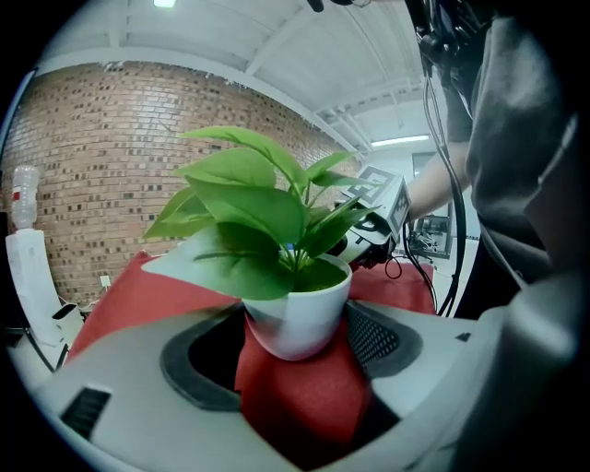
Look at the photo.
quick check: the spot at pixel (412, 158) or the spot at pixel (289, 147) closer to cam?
spot at pixel (289, 147)
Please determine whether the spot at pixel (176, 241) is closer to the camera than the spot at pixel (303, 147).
Yep.
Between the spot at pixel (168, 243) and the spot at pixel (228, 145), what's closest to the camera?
spot at pixel (168, 243)
